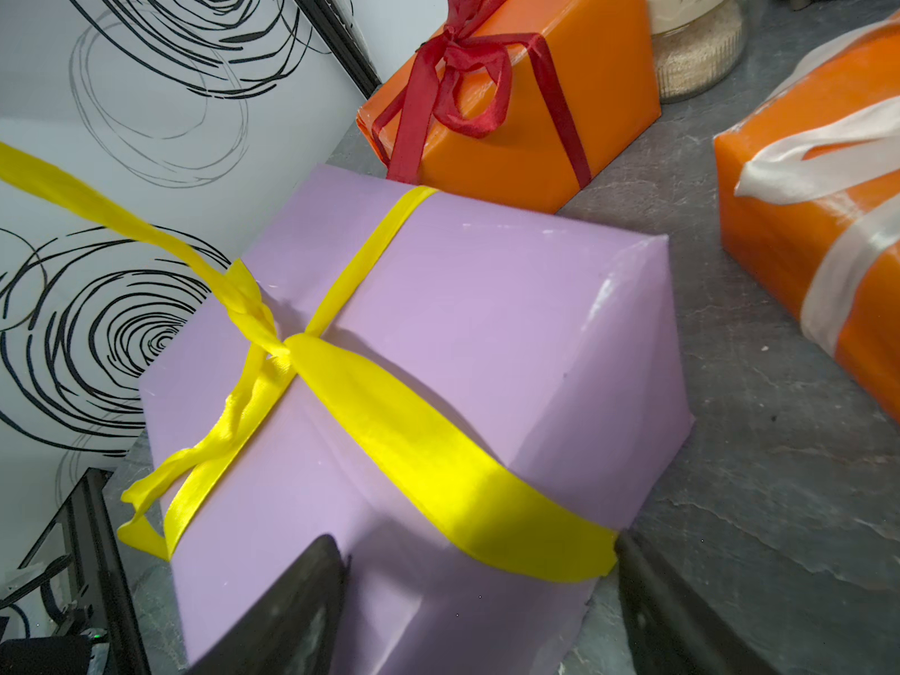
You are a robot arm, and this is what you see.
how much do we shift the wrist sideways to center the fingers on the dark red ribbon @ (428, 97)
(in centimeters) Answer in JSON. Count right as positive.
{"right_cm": -3}

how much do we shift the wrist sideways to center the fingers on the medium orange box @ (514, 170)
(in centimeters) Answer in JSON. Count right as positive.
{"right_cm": 2}

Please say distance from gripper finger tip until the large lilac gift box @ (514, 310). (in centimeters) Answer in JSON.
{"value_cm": 6}

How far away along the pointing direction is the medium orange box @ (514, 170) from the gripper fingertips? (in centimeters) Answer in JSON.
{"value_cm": 22}

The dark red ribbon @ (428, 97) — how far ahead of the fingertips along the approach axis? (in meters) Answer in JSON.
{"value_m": 0.21}

